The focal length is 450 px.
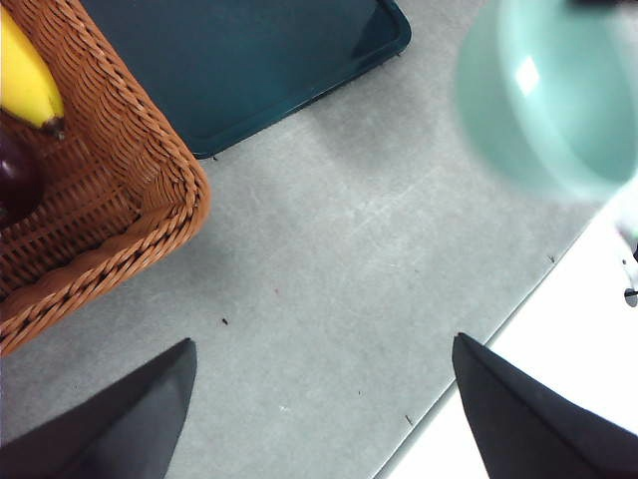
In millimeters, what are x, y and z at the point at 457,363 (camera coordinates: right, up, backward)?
(34, -32, -118)

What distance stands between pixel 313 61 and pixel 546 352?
0.332m

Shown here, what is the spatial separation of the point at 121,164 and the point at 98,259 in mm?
73

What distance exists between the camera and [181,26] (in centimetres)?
35.6

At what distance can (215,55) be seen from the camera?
360mm

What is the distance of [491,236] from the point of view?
1.390 feet

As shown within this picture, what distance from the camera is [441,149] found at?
429mm

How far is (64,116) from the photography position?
0.299 meters

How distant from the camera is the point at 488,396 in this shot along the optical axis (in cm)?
9.8

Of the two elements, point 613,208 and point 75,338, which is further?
point 613,208

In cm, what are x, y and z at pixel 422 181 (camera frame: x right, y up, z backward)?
(8.7, 5.4, -41.0)

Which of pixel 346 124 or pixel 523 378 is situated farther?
pixel 346 124

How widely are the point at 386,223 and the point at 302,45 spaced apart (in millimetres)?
171

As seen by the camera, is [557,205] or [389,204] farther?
[557,205]

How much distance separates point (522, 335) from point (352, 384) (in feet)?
0.566

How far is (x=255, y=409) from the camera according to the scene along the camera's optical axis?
30.7cm

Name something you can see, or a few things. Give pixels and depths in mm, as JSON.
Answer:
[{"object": "white edge strip", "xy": [558, 379], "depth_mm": 408}, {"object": "banana", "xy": [25, 79], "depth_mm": 257}, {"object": "plum", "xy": [15, 182], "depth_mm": 239}, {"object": "wicker basket", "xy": [131, 200], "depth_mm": 302}]

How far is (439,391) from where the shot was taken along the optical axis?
0.361 m
